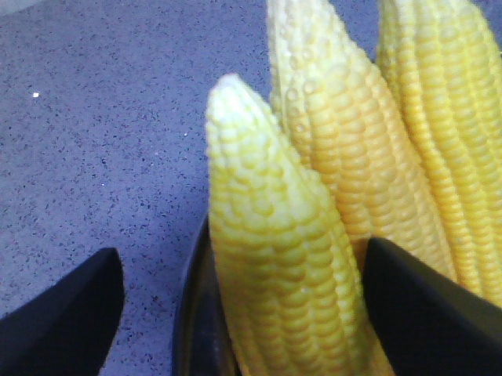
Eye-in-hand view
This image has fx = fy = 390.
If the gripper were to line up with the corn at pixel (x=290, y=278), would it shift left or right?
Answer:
Right, that's it.
